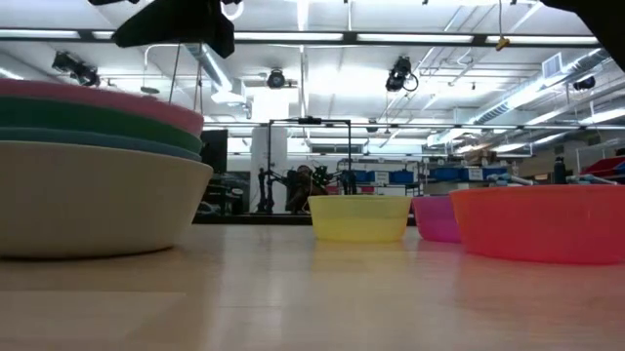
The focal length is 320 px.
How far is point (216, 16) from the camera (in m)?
0.301
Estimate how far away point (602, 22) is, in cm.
34.7
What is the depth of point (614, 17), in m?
0.336
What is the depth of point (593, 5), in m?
0.341
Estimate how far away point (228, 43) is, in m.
0.306
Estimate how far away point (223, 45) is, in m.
0.302
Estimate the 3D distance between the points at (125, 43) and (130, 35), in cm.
0.7
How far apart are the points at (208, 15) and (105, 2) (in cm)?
9.7
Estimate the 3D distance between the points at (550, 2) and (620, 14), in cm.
6.6
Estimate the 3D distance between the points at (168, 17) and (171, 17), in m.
0.002
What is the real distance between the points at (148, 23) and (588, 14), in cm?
44.8
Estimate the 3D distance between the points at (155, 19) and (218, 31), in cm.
7.7
